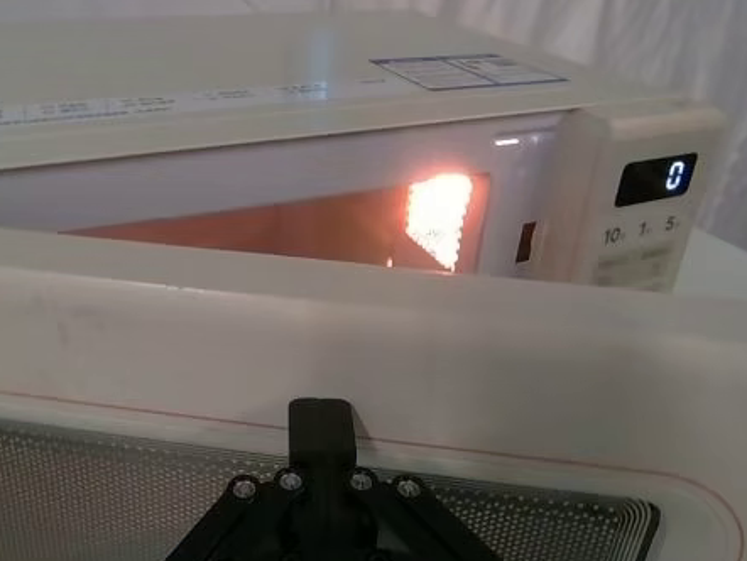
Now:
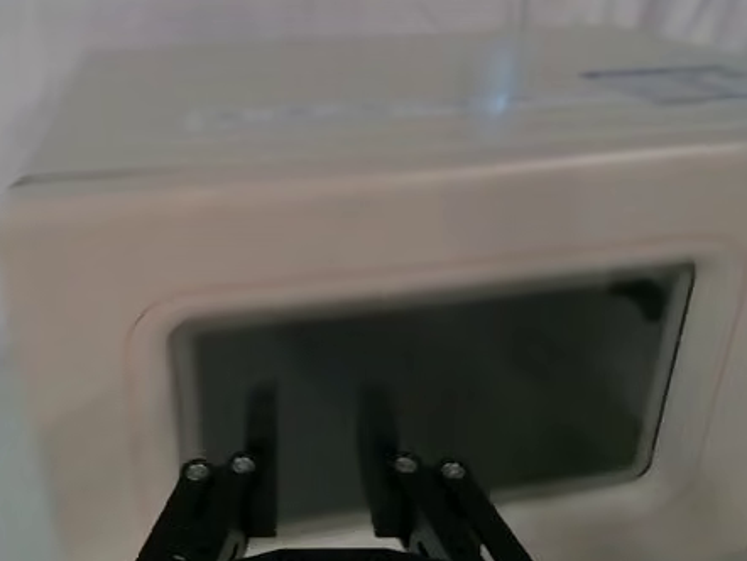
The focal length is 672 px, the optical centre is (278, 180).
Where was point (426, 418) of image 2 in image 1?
hidden
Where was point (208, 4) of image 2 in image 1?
out of view
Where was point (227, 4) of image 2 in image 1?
out of view
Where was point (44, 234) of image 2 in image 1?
out of view
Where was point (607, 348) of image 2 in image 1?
hidden
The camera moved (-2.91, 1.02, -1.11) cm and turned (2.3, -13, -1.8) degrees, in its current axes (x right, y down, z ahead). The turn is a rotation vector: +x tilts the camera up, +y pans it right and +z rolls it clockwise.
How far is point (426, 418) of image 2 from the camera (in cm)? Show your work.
Match in image 1: hidden, so can't triangulate
Depth by eye: about 29.2 cm
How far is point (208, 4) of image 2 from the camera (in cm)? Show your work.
Match in image 1: out of view, so can't triangulate
Depth by eye: about 55.3 cm
